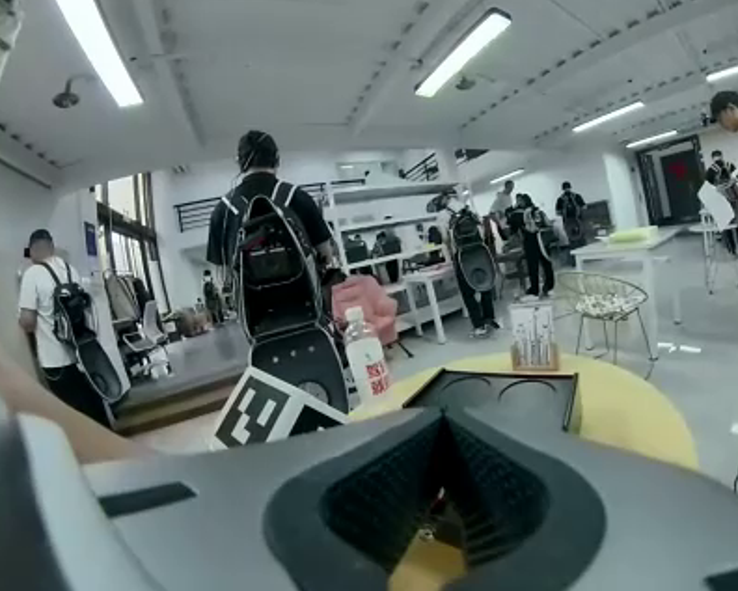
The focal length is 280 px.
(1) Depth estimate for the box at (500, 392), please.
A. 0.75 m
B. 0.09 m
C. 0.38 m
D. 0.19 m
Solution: C
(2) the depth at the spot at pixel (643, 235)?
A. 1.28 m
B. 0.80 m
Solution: A
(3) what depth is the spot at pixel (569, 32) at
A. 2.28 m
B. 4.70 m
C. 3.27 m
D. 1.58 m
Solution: D
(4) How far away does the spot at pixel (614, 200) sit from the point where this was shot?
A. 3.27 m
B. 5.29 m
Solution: A
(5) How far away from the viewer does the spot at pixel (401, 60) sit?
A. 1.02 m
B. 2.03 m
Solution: B
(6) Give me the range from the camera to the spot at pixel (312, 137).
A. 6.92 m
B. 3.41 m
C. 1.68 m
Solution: B
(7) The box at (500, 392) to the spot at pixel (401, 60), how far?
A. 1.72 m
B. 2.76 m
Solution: B
